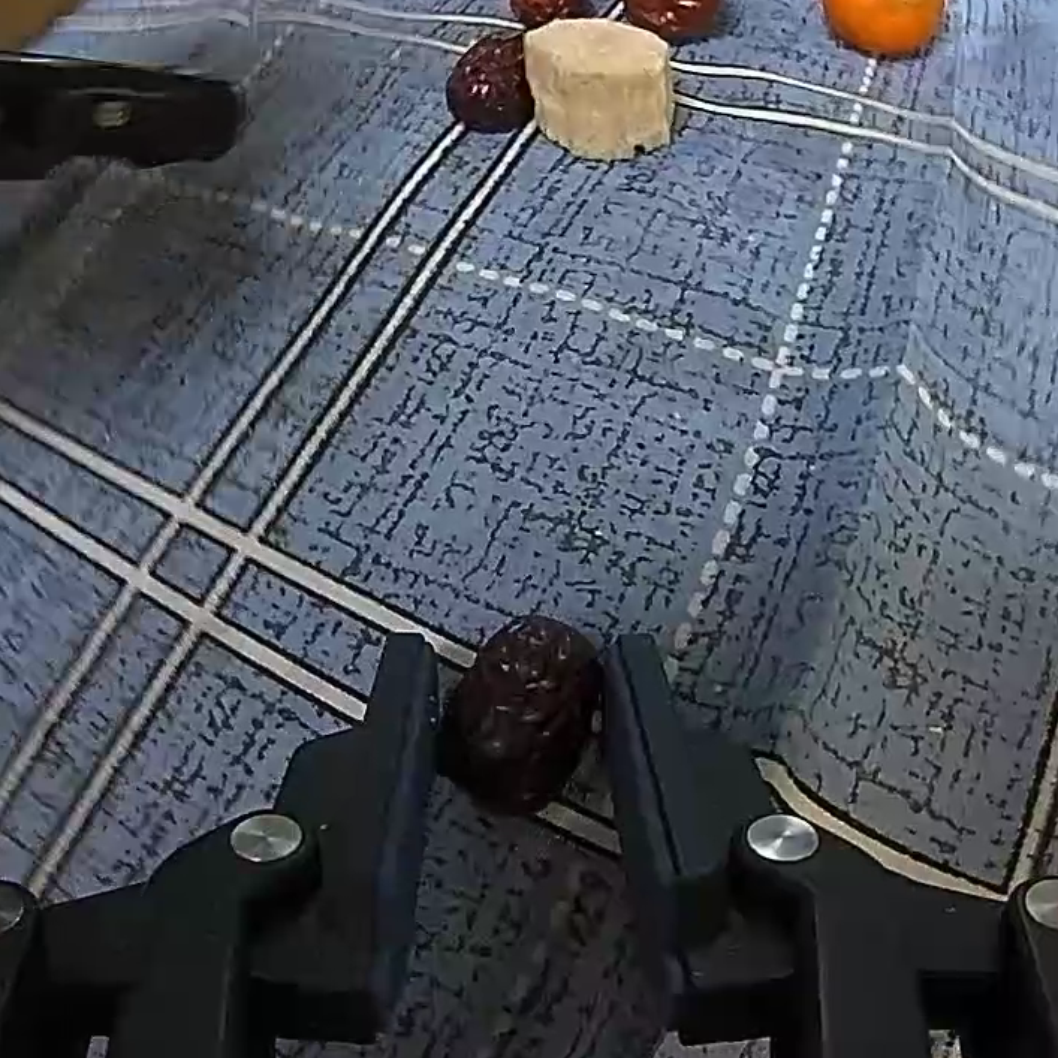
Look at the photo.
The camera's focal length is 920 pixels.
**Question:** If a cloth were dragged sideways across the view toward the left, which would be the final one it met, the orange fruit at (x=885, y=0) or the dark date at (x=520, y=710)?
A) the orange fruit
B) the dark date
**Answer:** B

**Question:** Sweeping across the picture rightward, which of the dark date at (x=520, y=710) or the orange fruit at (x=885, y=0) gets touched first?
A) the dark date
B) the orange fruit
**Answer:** A

